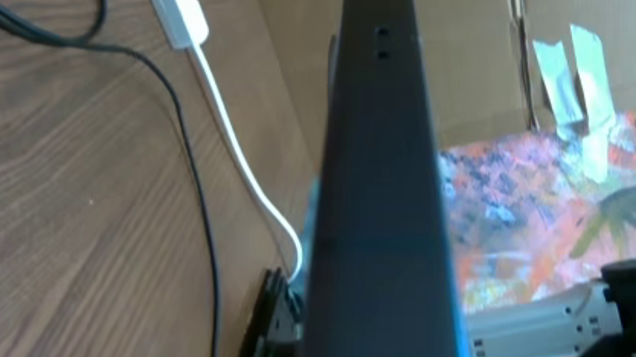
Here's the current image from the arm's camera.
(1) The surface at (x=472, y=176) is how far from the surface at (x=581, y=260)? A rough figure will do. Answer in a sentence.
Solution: The distance is about 33 centimeters.
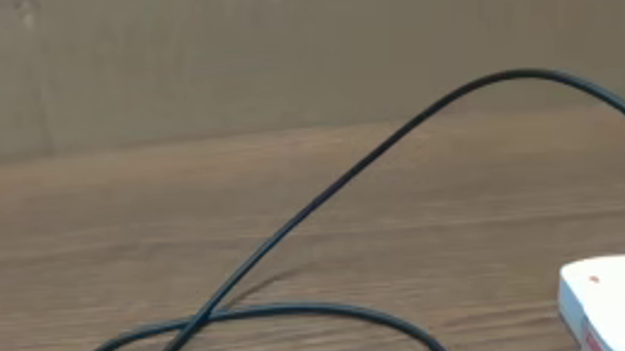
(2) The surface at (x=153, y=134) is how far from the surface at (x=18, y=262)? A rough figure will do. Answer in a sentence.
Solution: The distance is about 18 centimeters.
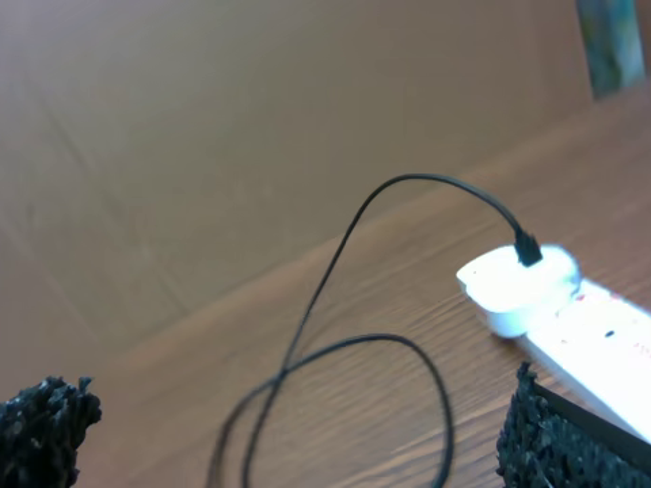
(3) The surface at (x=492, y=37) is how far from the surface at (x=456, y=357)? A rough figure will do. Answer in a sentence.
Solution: The distance is about 44 centimeters.
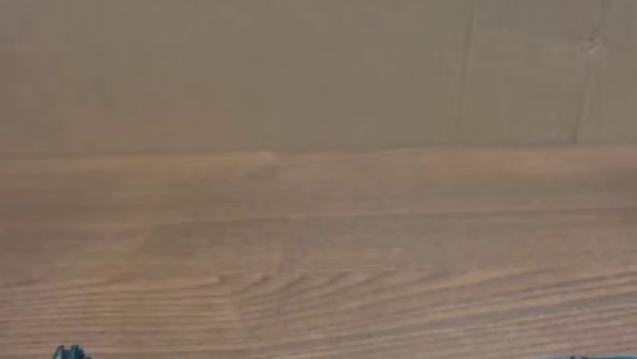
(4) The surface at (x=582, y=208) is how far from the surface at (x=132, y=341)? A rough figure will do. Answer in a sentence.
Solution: The distance is about 42 centimeters.
